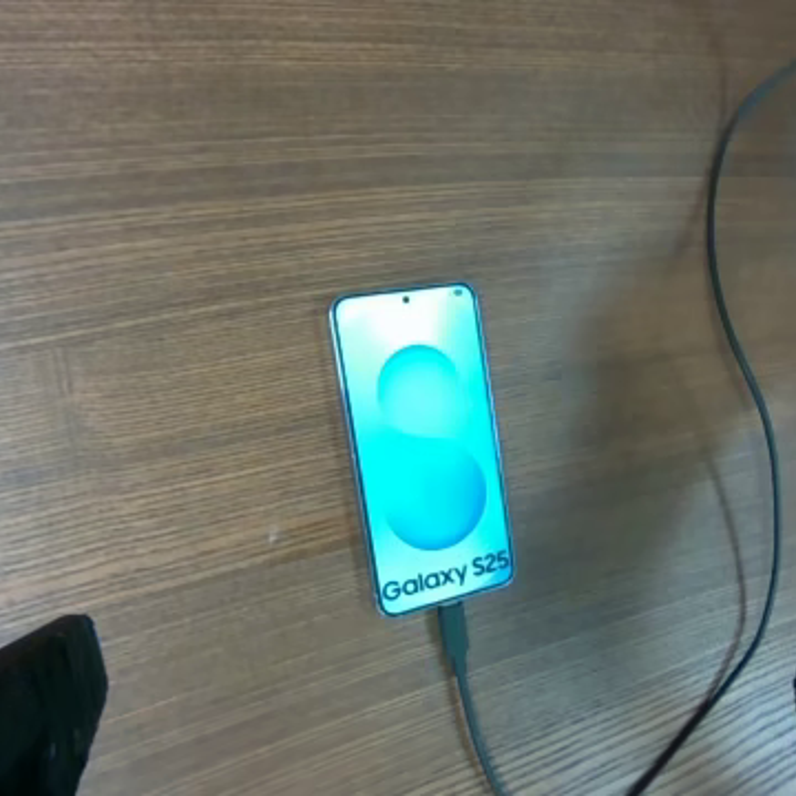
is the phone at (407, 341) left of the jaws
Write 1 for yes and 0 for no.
1

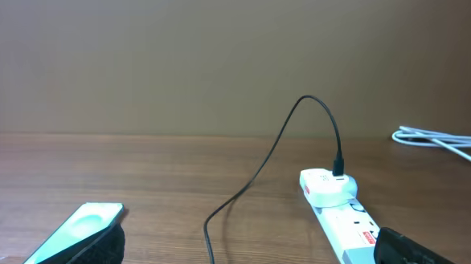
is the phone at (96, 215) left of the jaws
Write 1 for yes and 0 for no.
1

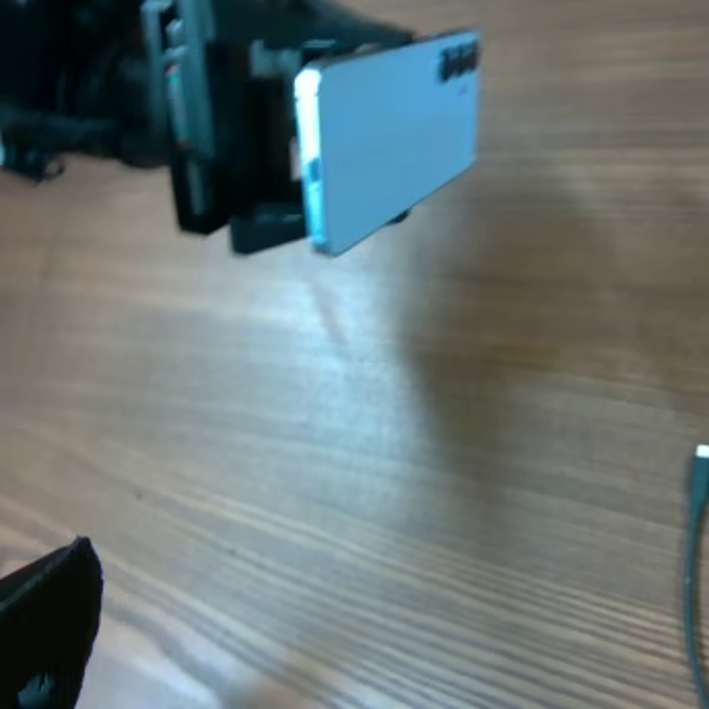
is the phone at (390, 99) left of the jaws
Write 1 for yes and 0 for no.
1

